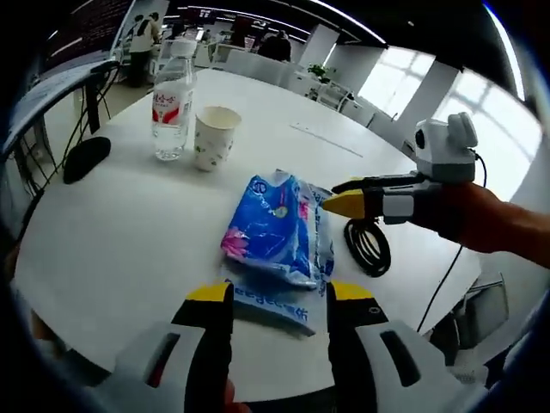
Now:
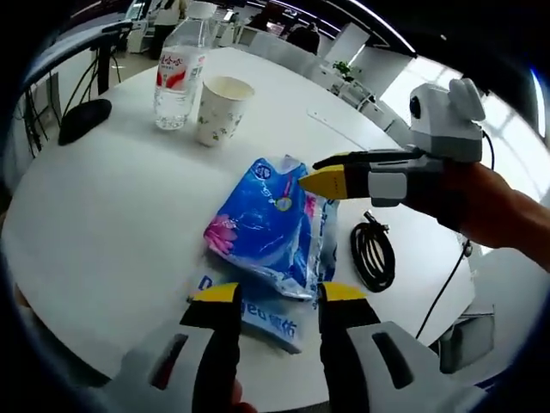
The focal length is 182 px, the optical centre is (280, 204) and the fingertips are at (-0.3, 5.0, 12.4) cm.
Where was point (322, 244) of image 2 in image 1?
[319, 241]
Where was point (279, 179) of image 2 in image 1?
[274, 191]
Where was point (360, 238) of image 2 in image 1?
[353, 232]
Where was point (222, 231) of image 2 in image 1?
[235, 241]
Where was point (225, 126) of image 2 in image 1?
[220, 152]
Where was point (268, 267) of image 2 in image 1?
[277, 263]
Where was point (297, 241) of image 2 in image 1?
[297, 240]
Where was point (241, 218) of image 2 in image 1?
[248, 228]
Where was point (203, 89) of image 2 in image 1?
[196, 122]
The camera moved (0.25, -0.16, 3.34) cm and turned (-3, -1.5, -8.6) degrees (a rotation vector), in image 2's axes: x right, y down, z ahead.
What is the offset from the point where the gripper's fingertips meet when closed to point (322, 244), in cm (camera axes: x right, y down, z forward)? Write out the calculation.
Same point in image 1: (319, 241)
Lens distortion: small
Corrected for the turn = (319, 241) rotated by (3, 1.5, 8.6) degrees = (318, 237)
Disparity in y = 237 - 244 = -7 px, too small to triangulate
Depth ≈ 20.2 cm
Right of the camera ≈ 4.9 cm
Down from the camera ≈ 4.6 cm
Offset = (right, down, depth) - fingertips = (4.9, 4.6, 20.2) - (-0.3, 5.0, 12.4) = (5.2, -0.4, 7.8) cm
Would closing now pinch that exact spot? no
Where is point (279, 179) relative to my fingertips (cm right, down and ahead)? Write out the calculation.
Same point in image 1: (274, 191)
Lens distortion: small
Corrected for the turn = (274, 191) rotated by (3, 1.5, 8.6) degrees = (281, 181)
Disparity in x = 281 - 279 = 2 px, too small to triangulate
Depth ≈ 19.2 cm
Right of the camera = (x - centre x) · depth / focal length = (279 - 280) · 19.2 / 182 = -0.1 cm
Down from the camera = (y - centre y) · depth / focal length = (179 - 204) · 19.2 / 182 = -2.6 cm
Offset = (right, down, depth) - fingertips = (-0.1, -2.6, 19.2) - (-0.3, 5.0, 12.4) = (0.2, -7.6, 6.8) cm
Would closing now pinch that exact spot? no
